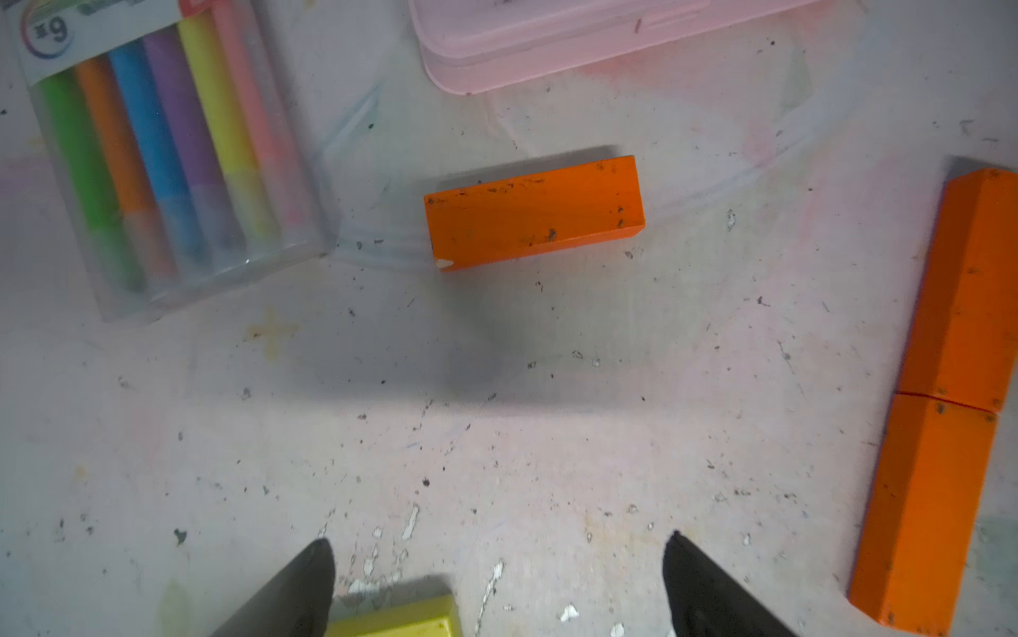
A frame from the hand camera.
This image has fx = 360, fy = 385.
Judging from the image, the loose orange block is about 8.9 centimetres long.
